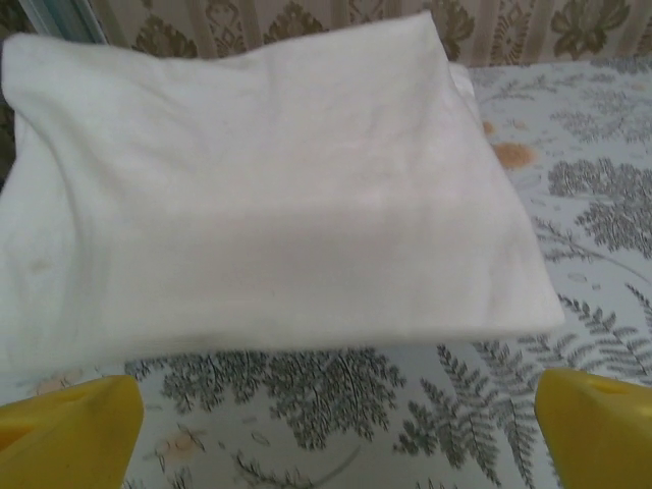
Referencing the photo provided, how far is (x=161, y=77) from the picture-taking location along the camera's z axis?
24.4 centimetres

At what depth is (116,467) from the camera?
0.085 metres

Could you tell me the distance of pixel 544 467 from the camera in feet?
0.492

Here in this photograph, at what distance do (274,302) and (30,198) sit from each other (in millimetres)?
158

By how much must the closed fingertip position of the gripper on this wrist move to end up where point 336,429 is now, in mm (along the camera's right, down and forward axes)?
(1, 43, 73)

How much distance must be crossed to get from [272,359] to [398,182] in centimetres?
10.3

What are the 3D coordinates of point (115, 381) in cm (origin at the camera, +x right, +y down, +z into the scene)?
(-4.7, 3.0, 8.6)

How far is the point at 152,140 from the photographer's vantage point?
212mm

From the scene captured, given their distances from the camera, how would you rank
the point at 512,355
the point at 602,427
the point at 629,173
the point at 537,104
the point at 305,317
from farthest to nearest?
the point at 537,104 → the point at 629,173 → the point at 512,355 → the point at 305,317 → the point at 602,427

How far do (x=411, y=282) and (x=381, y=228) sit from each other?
0.088ft

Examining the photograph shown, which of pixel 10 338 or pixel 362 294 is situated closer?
pixel 362 294

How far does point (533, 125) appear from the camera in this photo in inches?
11.98

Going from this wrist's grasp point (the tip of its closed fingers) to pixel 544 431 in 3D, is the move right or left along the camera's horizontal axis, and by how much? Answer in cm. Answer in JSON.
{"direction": "right", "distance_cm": 4.8}

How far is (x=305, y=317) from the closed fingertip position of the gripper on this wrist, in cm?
6.3

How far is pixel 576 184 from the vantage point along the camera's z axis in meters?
0.255

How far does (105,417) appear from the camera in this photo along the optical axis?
0.267ft

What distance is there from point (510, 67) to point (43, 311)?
0.410 meters

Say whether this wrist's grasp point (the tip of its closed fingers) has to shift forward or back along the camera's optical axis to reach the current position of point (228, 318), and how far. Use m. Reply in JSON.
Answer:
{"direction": "forward", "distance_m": 0.063}

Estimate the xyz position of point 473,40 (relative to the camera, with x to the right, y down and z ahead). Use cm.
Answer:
(14.3, -20.5, 39.3)

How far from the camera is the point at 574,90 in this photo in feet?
1.095

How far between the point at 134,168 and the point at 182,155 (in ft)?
0.081

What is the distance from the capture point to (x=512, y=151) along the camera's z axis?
0.284 meters

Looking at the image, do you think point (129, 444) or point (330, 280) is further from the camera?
point (330, 280)

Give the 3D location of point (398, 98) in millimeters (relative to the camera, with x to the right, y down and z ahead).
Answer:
(39, -83, 224)

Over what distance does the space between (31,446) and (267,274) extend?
0.345 feet

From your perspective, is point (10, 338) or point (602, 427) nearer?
point (602, 427)

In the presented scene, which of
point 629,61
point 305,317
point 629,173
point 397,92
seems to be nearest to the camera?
point 305,317
